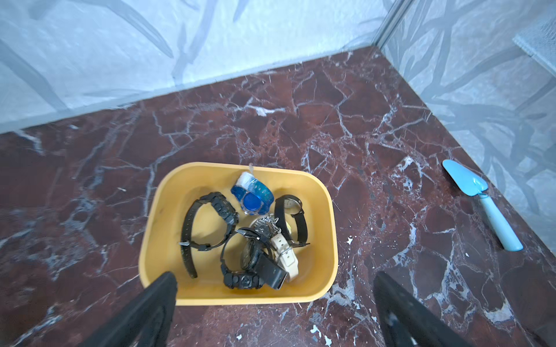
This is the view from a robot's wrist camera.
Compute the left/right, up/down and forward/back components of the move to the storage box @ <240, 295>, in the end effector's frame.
left 4.4 cm, down 14.4 cm, forward 8.5 cm
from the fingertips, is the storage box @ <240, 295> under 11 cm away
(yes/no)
no
